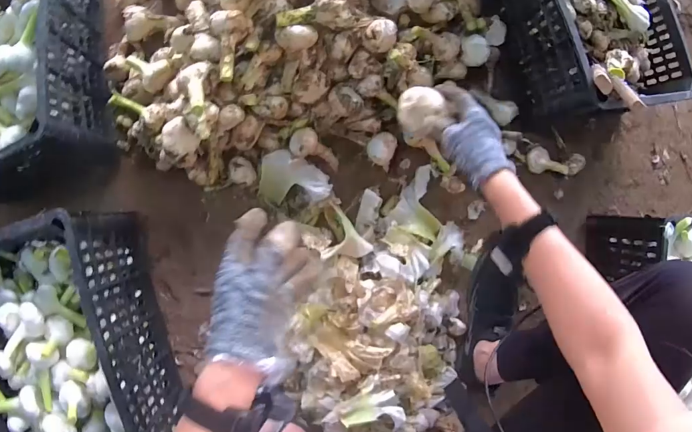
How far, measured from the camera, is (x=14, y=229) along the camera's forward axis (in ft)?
1.453

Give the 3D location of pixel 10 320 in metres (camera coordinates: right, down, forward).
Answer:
(-0.526, 0.159, 0.469)

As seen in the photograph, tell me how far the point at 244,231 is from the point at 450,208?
0.429m

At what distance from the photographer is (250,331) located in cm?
30.7

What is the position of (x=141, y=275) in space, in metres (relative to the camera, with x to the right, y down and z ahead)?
(-0.352, 0.100, 0.641)

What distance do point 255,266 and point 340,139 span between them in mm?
385

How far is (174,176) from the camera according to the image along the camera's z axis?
2.293 feet

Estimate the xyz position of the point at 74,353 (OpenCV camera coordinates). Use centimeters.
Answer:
(-40.4, 20.1, 48.8)

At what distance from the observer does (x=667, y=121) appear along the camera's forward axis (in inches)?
31.55

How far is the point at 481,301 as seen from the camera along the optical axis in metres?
0.660

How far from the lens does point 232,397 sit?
0.959ft

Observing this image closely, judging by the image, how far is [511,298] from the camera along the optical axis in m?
0.673

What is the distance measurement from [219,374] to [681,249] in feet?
2.454

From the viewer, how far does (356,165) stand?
679mm

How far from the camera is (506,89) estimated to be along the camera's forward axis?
0.705m
